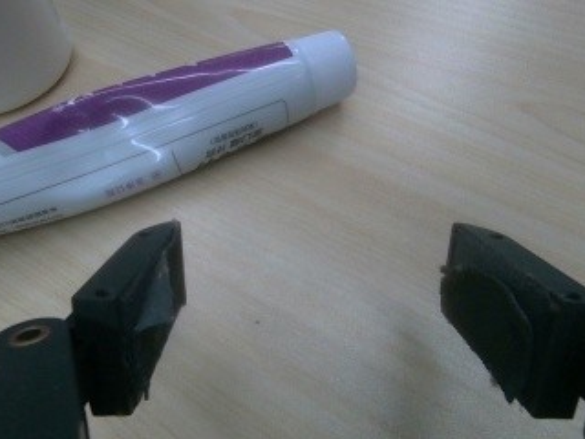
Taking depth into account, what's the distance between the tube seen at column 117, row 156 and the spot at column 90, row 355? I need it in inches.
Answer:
3.3 inches
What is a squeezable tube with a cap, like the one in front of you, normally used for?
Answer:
Holding and dispensing a paste or cream
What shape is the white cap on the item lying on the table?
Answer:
A short cylinder
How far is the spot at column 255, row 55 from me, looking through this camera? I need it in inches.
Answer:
5.6 inches
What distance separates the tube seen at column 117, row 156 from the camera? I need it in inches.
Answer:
5.2 inches
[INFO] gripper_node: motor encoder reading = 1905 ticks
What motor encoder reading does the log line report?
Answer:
The log line reports a motor encoder reading of 1905 ticks.
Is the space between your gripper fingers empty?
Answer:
Yes, there is nothing held between them.
